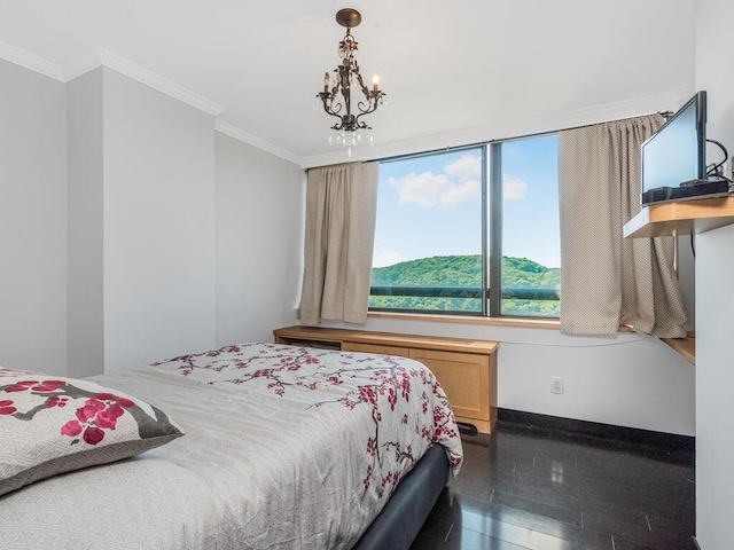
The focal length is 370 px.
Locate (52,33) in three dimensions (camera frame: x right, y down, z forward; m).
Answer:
(-1.78, -1.36, 2.10)

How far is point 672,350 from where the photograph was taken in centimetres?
274

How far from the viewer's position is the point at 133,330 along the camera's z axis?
2.46 m

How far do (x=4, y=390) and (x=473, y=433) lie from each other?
2870 millimetres

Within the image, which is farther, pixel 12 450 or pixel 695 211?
pixel 695 211

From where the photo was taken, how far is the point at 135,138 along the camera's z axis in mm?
2477

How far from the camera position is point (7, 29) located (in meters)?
2.04

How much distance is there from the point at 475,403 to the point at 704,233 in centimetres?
195

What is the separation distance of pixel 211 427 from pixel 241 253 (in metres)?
2.54

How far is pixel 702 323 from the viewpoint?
1.52m

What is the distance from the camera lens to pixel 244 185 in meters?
3.56

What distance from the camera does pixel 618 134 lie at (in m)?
2.87

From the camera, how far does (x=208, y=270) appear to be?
3.00 metres

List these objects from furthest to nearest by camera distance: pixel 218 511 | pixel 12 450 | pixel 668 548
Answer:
1. pixel 668 548
2. pixel 218 511
3. pixel 12 450

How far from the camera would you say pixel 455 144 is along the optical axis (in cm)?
352

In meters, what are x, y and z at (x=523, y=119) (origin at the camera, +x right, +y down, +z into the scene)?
(1.34, -1.33, 3.19)

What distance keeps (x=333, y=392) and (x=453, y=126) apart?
2739 millimetres

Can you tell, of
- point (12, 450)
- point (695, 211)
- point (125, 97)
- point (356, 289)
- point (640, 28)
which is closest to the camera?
point (12, 450)

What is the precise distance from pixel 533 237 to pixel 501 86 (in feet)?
4.34

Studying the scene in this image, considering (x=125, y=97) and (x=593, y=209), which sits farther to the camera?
(x=593, y=209)

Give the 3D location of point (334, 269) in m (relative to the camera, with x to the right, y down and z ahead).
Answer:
(-0.35, -0.06, 4.00)

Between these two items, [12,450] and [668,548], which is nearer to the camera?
[12,450]

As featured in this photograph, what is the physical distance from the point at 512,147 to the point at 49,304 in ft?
12.4
